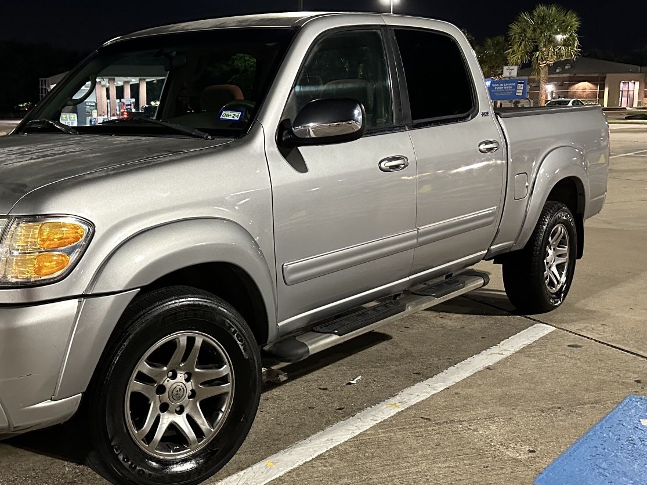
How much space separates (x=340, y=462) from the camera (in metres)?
3.82

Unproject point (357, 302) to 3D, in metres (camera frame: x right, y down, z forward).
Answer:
(0.17, 0.31, 4.45)

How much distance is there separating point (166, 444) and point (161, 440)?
0.16ft

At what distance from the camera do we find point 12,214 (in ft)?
9.60

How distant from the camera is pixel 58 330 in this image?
293cm

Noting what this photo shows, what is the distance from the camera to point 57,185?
307 centimetres

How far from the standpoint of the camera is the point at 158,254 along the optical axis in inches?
126

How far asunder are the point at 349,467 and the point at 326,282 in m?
0.87

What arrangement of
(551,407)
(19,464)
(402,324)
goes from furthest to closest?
(402,324), (551,407), (19,464)

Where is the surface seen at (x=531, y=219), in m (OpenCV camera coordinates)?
(1.36, -0.15, 5.90)

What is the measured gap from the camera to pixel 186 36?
4.63m

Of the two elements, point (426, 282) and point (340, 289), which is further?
point (426, 282)

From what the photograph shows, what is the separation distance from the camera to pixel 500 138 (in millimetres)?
5426

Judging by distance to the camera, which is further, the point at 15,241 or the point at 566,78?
the point at 566,78

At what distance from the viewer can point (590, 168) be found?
21.7 ft

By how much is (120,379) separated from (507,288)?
155 inches

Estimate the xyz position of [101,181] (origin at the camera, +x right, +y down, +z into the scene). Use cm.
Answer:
(-81, -22, 313)

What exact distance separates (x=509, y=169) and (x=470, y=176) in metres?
0.53

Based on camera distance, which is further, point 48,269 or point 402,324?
point 402,324

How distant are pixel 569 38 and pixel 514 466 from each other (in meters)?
62.3

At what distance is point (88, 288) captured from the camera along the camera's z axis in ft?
9.86

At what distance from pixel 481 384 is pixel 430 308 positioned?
1741 millimetres

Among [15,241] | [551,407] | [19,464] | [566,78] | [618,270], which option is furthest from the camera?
[566,78]
